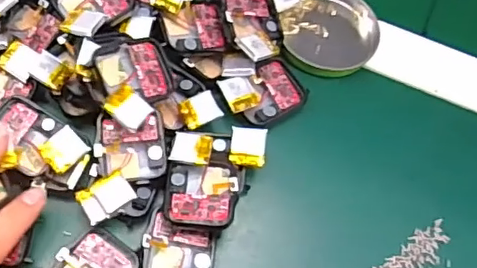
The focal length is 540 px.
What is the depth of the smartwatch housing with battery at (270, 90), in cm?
32.7
